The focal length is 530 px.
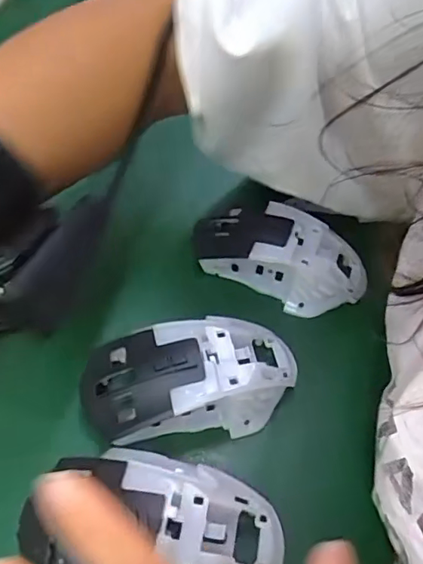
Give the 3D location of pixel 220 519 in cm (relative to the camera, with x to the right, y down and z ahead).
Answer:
(0.4, 10.6, 23.2)

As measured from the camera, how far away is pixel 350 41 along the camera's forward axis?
22.6cm

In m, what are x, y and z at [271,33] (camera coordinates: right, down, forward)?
(0.027, -0.108, 0.231)

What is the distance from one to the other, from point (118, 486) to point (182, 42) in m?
0.21

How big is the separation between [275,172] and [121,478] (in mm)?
183

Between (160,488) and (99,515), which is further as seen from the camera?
(160,488)

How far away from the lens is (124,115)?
0.940ft

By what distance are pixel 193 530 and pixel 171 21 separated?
239 mm

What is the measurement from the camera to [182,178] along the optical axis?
38.5 centimetres

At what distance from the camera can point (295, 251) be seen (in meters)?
0.32

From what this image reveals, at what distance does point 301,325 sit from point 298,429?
0.212 feet

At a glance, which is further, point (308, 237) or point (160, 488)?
point (308, 237)

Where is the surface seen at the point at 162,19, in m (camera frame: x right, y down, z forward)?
(-0.024, -0.130, 0.267)

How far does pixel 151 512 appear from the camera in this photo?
0.22 m

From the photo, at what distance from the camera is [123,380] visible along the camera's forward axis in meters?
0.27

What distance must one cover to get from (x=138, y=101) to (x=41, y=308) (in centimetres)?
12.3

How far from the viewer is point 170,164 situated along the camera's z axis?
376 millimetres

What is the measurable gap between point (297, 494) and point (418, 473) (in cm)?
13.1

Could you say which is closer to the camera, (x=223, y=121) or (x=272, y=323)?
(x=223, y=121)

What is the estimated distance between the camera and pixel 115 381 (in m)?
0.27

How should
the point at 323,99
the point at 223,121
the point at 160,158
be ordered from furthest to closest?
the point at 160,158 → the point at 223,121 → the point at 323,99

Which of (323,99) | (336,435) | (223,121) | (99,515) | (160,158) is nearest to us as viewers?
(99,515)

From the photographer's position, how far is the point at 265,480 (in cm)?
30.9
